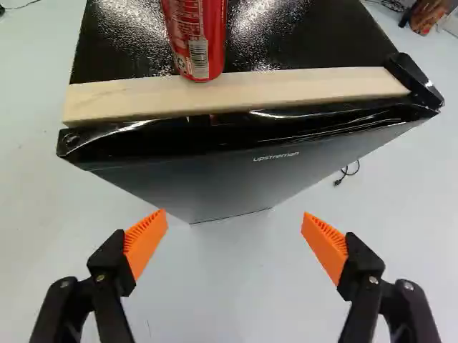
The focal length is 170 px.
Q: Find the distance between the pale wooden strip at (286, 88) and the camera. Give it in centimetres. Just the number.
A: 21.3
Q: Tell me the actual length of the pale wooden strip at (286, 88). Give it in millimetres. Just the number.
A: 426
